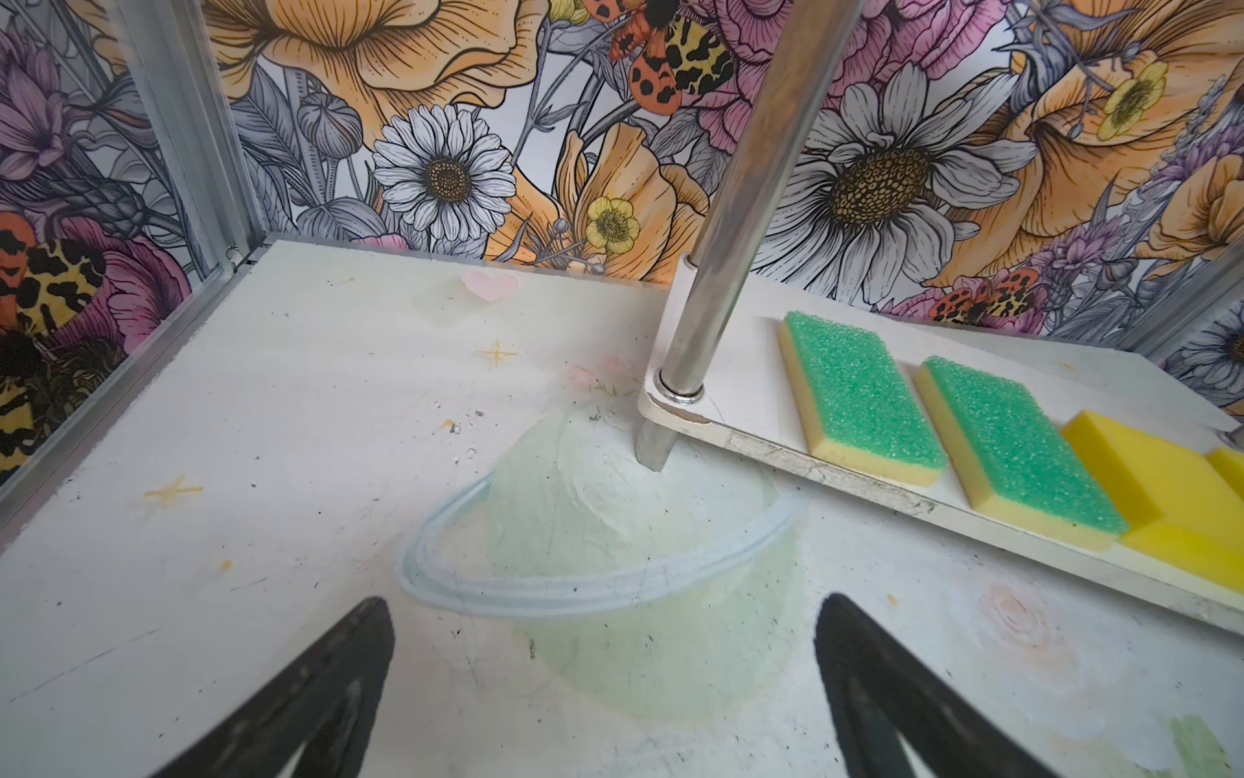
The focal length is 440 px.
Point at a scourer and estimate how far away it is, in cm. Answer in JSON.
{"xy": [865, 425], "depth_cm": 23.6}
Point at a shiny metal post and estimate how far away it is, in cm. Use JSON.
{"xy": [805, 28], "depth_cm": 15.2}
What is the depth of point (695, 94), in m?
0.40
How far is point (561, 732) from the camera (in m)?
0.19
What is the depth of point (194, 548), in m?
0.21
